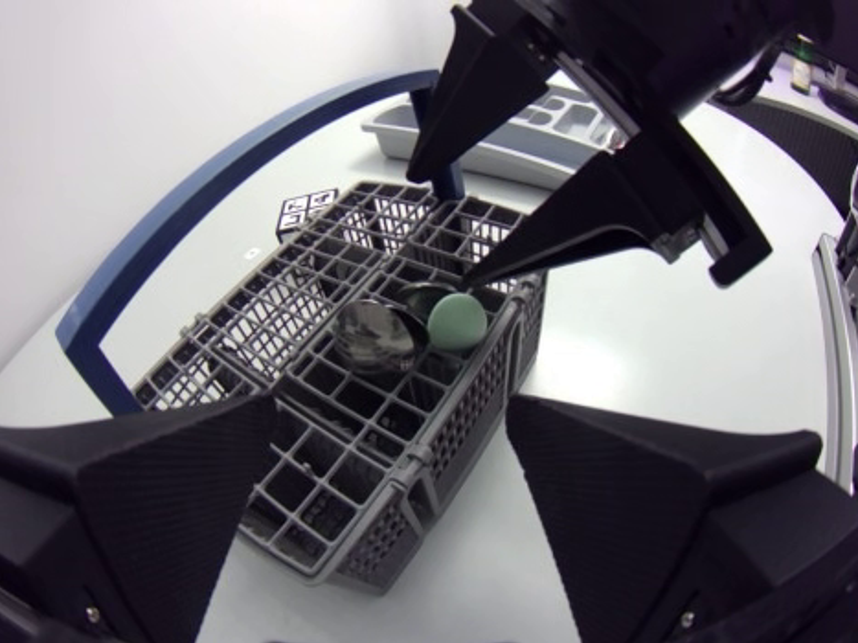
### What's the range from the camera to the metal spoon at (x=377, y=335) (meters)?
about 0.160 m

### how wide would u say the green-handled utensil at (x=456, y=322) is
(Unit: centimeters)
about 2.5 cm

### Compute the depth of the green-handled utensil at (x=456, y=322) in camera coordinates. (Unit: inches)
about 6.4 in

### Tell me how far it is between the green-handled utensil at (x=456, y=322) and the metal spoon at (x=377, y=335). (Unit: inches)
about 1.2 in

